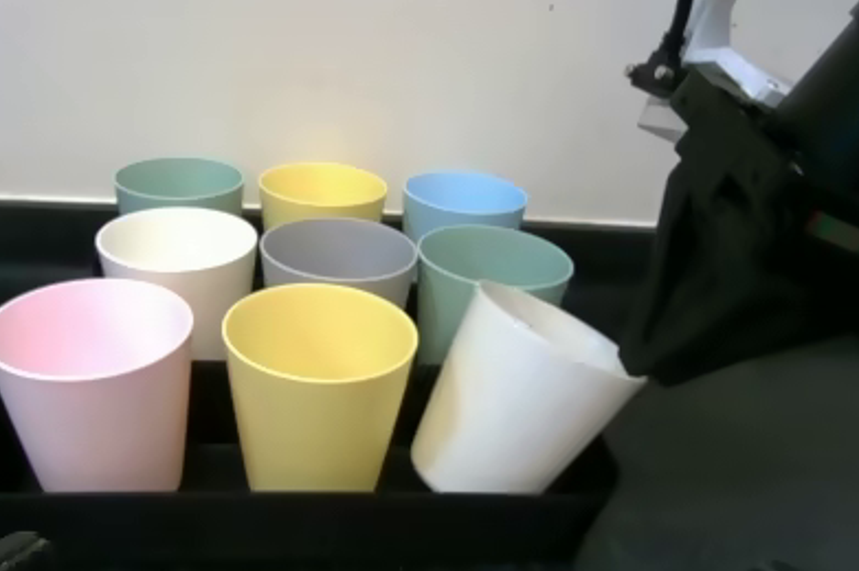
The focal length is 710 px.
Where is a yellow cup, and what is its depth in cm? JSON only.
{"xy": [319, 383], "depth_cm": 24.0}
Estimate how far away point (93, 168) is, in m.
0.47
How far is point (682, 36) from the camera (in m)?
0.27
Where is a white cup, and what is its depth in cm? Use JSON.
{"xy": [517, 394], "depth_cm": 25.7}
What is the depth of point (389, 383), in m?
0.25
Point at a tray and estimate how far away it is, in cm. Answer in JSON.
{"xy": [266, 514], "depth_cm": 26.6}
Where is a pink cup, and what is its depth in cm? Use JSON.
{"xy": [91, 383], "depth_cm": 23.5}
